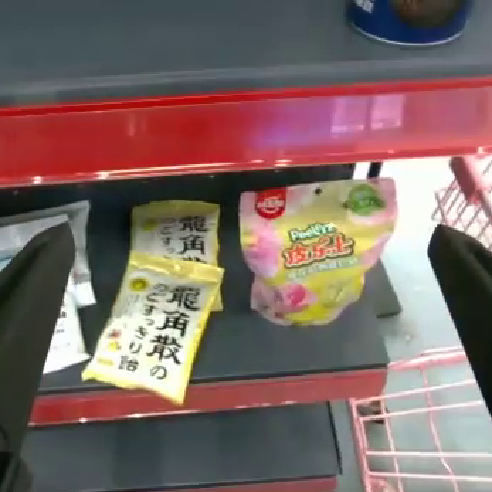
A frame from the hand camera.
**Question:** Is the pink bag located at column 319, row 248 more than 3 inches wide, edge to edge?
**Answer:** yes

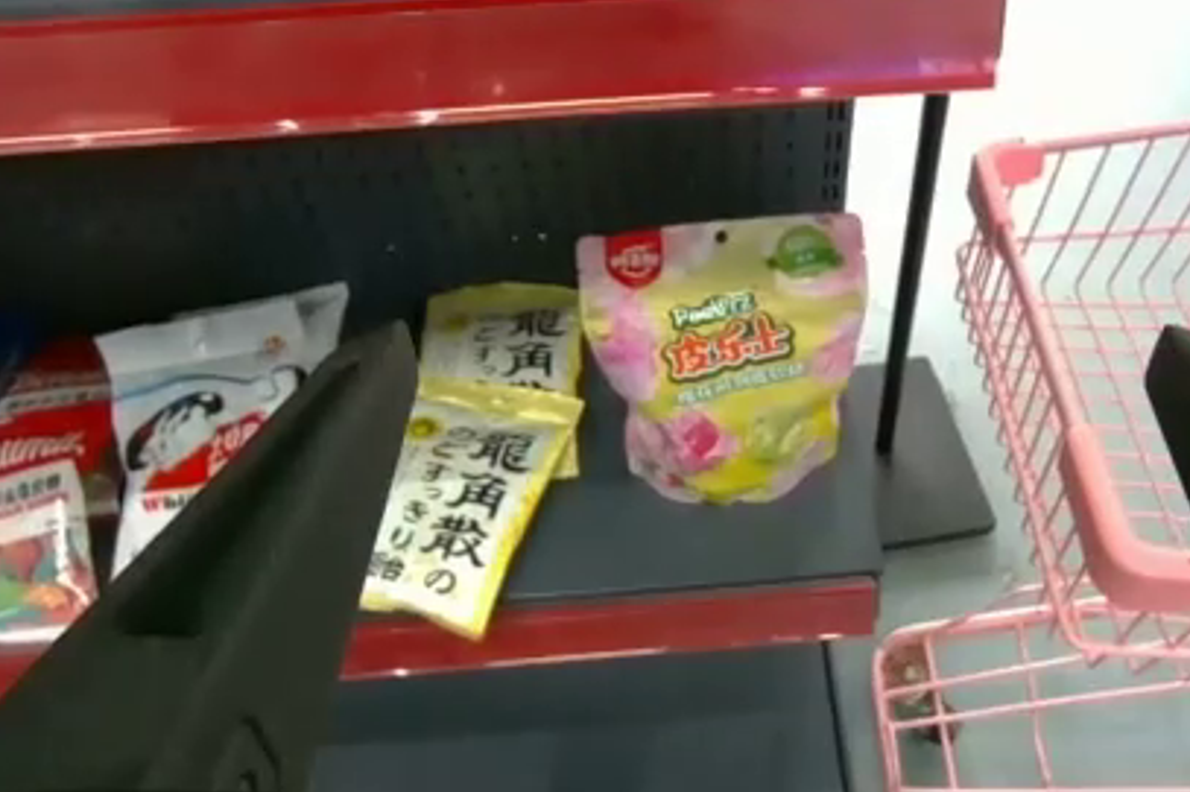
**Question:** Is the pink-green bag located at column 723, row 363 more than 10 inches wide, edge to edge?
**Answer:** no

